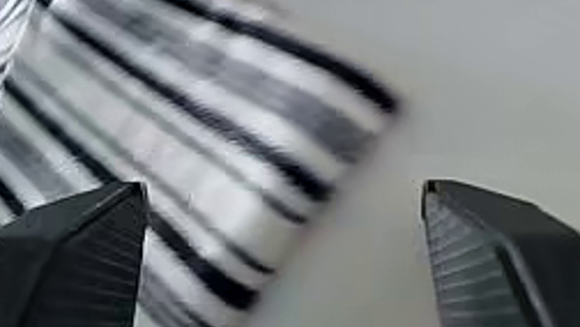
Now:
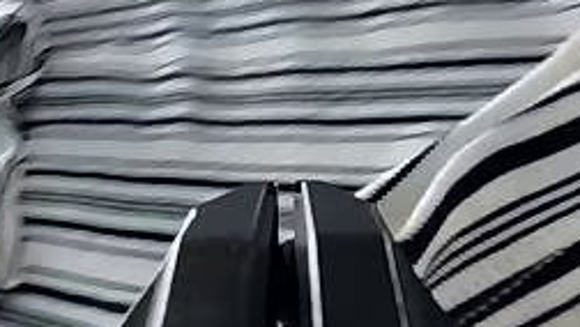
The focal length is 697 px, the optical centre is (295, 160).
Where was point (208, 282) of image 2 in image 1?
on the gripper
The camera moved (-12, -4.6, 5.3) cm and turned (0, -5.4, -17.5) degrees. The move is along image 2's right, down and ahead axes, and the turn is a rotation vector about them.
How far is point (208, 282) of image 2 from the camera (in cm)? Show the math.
In image 1: it moves with the camera, so can't triangulate
Depth by eye ≈ 7.2 cm
